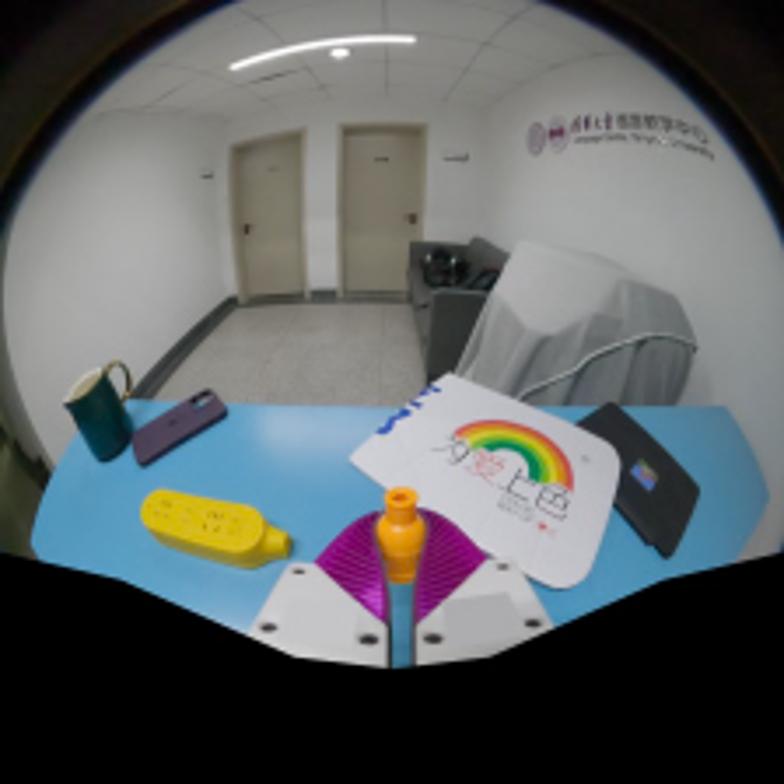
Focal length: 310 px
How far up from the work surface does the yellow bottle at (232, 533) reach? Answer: 3.4 cm.
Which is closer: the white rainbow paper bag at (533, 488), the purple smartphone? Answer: The white rainbow paper bag.
